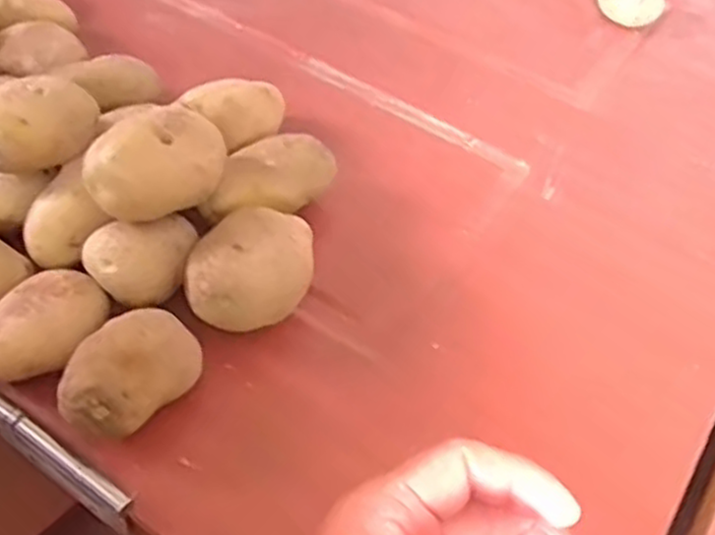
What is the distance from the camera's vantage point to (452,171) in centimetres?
53.2

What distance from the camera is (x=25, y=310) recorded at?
385 mm

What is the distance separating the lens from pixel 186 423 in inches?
15.48

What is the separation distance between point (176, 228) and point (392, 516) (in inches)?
9.90

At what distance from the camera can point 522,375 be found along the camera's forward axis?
0.438 metres

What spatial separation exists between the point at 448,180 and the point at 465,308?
4.20 inches

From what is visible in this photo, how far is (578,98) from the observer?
0.593 meters

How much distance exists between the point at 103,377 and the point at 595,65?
0.466 m

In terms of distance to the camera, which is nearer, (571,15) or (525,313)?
(525,313)

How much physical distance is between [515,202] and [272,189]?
0.170 m

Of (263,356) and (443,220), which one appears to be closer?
(263,356)

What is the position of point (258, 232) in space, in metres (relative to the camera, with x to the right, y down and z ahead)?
(-0.053, -0.019, 0.407)

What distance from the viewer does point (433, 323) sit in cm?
45.0

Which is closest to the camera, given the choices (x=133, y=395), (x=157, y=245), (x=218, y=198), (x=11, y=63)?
(x=133, y=395)

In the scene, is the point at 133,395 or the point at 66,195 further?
the point at 66,195

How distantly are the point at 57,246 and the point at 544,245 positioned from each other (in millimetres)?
298

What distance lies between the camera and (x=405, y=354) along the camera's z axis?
0.438m

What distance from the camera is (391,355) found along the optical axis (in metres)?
0.437

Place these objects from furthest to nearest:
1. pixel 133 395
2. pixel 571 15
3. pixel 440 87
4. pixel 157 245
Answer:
pixel 571 15
pixel 440 87
pixel 157 245
pixel 133 395

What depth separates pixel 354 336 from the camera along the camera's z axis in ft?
1.445

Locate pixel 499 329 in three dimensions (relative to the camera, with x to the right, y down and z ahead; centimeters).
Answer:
(8.5, 3.7, 45.4)

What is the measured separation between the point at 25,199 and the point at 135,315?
113 millimetres

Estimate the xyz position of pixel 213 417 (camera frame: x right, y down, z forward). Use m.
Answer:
(-0.076, 0.079, 0.397)
